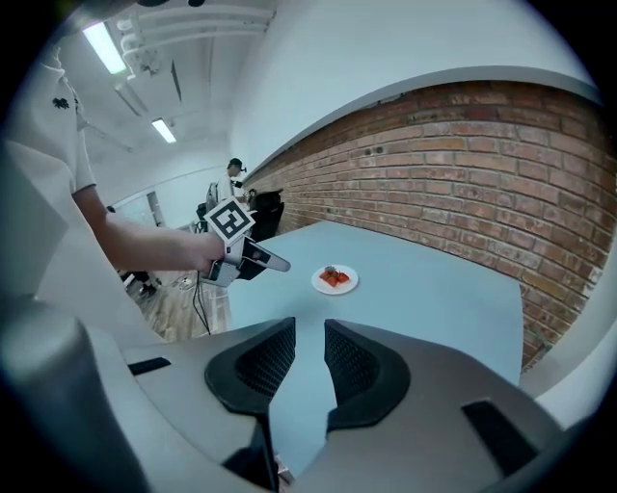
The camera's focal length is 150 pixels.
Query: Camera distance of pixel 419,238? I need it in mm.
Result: Looks like 576 millimetres.
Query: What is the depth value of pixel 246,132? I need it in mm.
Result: About 1756 millimetres from the camera.
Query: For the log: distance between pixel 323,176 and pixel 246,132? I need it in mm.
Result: About 1776 millimetres.
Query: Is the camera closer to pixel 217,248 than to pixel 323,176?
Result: yes
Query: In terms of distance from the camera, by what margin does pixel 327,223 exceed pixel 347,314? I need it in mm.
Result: Close to 715 millimetres.
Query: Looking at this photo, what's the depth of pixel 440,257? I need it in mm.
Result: That's 466 millimetres.
